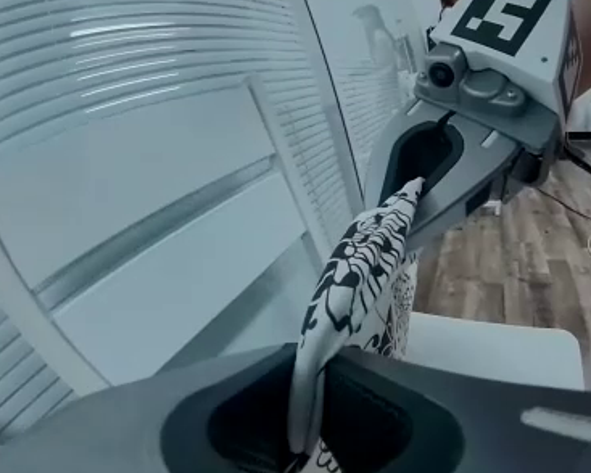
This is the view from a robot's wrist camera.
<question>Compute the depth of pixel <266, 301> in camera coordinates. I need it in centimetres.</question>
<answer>45.0 cm.</answer>
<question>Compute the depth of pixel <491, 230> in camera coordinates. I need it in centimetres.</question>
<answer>105.6 cm.</answer>
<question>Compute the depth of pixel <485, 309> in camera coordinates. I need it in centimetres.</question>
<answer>74.3 cm.</answer>
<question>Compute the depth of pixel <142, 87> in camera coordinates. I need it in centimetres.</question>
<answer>25.4 cm.</answer>
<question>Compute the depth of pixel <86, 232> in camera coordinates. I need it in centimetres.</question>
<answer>16.1 cm.</answer>
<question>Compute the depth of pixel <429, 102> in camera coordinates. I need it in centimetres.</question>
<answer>14.8 cm.</answer>
